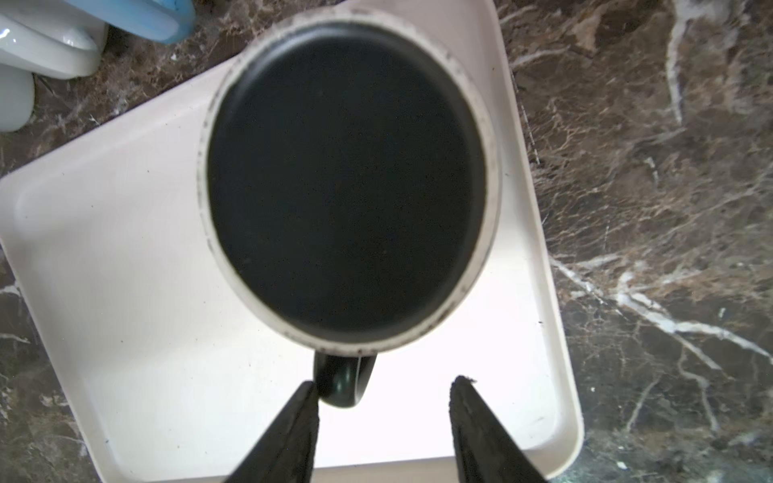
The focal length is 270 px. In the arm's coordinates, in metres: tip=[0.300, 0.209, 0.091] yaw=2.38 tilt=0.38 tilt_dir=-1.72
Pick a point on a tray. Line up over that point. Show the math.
Tray: at (178, 376)
Spot straight below the gripper: (411, 304)
Error right in the image ≈ -0.185 m
Error up in the image ≈ -0.070 m
Image right, in the arm's axes = (cos(yaw), sin(yaw)) = (cos(2.38), sin(2.38)) = (-0.724, 0.690)
Image up, in the arm's axes = (-sin(yaw), cos(yaw)) = (-0.690, -0.724)
Move = error right · image right + error up · image up = -0.185 · (-0.724, 0.690) + (-0.070) · (-0.690, -0.724) = (0.182, -0.077) m
Target = tip + move = (0.300, 0.209) + (0.182, -0.077) = (0.482, 0.132) m
Length of the move = √(0.182² + (-0.077)²) = 0.198 m
Lined up already (within 0.02 m)? 0.198 ≥ 0.02, so no
